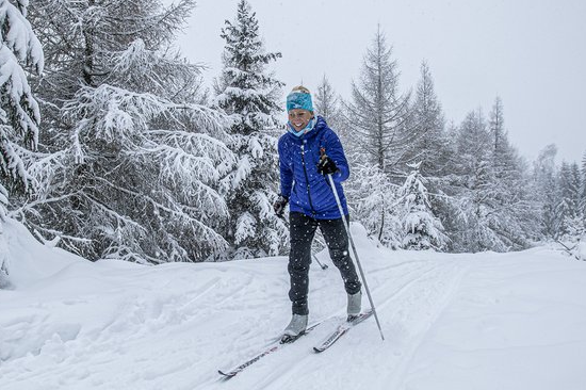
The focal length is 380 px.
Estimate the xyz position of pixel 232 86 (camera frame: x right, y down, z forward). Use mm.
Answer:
(-1842, -3363, 11668)

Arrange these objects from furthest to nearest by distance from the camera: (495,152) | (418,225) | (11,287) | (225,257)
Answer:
(495,152) > (418,225) > (225,257) > (11,287)

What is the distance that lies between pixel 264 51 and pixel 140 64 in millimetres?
4499

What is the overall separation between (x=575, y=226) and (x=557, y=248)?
6.04 meters

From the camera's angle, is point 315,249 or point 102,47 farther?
point 315,249

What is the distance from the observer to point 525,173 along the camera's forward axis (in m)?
40.6

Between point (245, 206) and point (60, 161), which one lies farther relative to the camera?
point (245, 206)

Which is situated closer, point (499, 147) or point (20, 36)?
point (20, 36)

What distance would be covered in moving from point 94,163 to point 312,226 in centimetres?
639

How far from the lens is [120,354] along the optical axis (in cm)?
333

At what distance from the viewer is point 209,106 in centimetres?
969

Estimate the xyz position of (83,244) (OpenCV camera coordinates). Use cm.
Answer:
(-430, 101, 781)

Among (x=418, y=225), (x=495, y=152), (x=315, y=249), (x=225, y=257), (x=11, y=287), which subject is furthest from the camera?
(x=495, y=152)

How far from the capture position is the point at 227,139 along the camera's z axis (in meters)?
9.83

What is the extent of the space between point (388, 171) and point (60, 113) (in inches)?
557

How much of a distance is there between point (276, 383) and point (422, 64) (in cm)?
2439

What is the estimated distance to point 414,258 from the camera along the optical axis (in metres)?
9.21

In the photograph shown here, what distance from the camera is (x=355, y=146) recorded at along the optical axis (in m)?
19.7

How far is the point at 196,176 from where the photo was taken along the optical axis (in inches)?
310

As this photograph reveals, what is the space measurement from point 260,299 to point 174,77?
6664 millimetres

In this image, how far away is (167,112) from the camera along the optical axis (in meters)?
8.58

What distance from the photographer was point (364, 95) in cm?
1855

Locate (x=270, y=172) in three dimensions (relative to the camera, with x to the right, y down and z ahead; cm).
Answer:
(-68, -72, 1158)
